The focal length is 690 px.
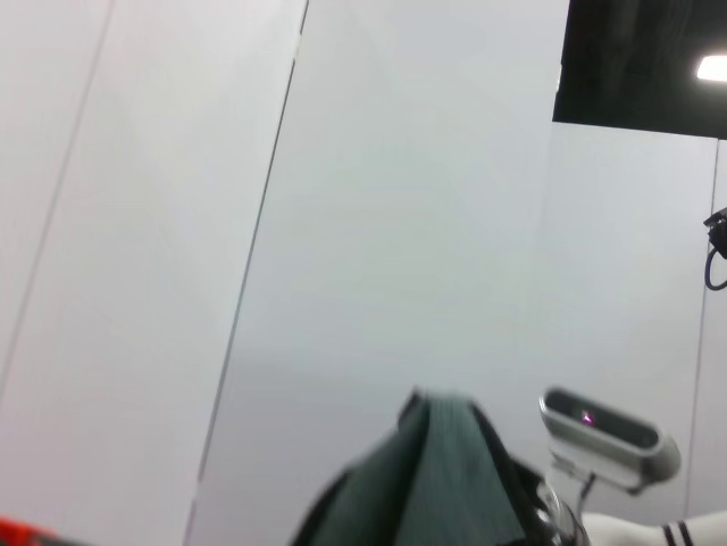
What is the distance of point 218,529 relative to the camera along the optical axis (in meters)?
0.876

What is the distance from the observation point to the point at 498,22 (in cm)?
97.5

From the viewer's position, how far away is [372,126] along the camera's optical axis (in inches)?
38.15

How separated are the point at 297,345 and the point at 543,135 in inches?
17.53

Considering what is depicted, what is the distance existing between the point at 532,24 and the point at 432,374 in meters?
0.507

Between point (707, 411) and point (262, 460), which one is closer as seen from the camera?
point (262, 460)

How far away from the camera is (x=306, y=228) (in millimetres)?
948

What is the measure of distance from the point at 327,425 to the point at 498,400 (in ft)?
0.733

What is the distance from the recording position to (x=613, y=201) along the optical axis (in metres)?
1.296

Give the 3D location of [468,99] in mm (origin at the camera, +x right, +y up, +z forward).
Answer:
(157, 246, 968)

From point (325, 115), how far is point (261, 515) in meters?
0.541

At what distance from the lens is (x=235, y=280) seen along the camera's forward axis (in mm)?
917

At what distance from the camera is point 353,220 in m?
0.950

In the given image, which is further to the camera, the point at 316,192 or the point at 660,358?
the point at 660,358

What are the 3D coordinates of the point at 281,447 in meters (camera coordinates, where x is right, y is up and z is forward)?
(-0.096, -0.221, 0.893)

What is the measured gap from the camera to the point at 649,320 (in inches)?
48.68
